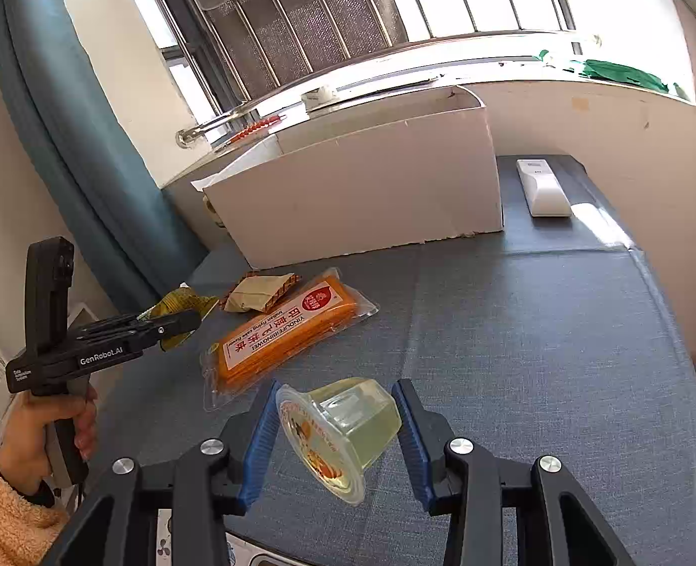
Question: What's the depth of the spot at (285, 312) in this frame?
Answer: about 260 mm

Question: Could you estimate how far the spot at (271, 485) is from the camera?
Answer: about 155 mm

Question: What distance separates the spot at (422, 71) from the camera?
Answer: about 789 mm

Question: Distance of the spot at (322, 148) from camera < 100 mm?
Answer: no

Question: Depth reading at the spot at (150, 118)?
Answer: about 656 mm

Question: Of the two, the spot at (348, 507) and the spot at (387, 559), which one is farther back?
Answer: the spot at (348, 507)

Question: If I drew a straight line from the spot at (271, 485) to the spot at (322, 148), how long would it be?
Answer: about 255 mm

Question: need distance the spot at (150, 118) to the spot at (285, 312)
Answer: about 814 mm

